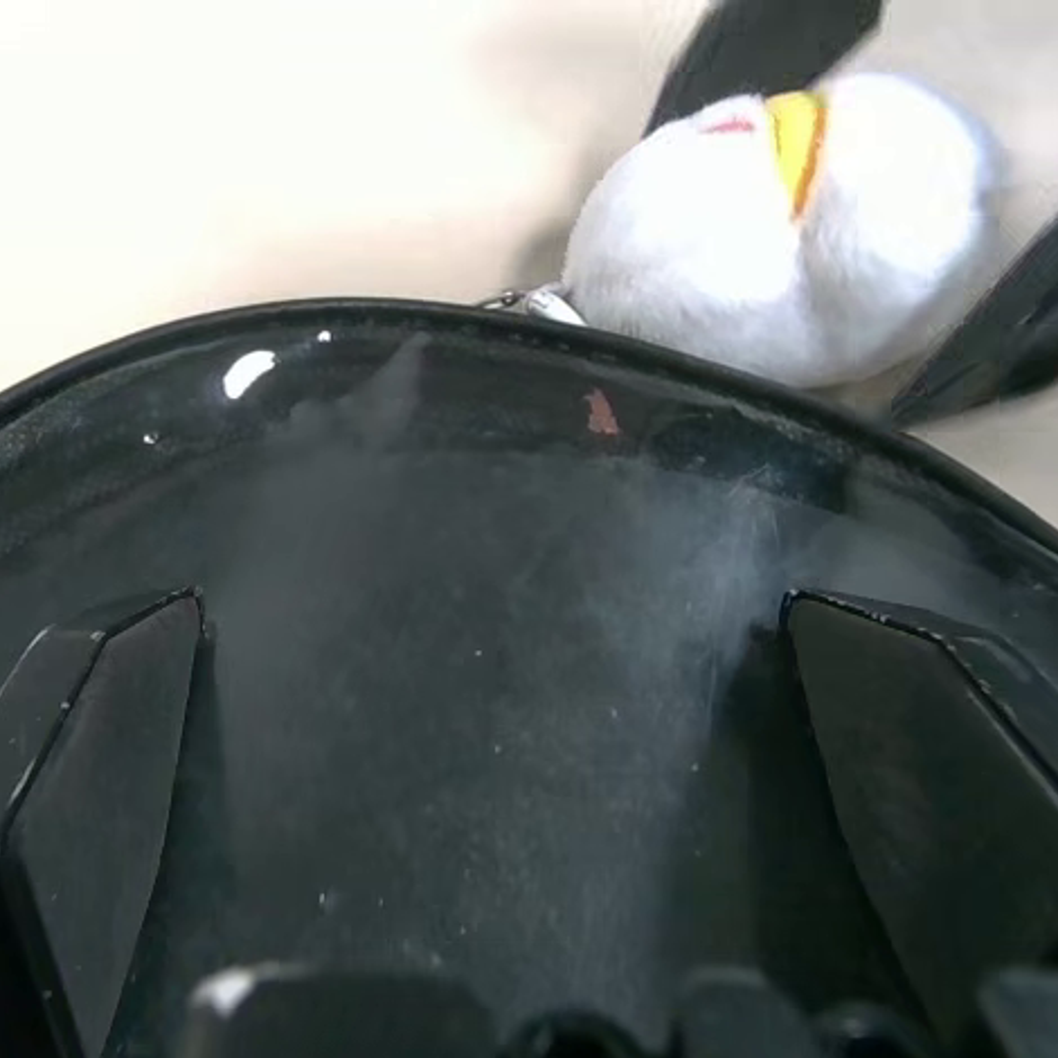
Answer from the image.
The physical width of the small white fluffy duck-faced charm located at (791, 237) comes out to 5.3 cm.
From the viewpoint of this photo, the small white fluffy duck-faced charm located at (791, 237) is 12.4 cm away.
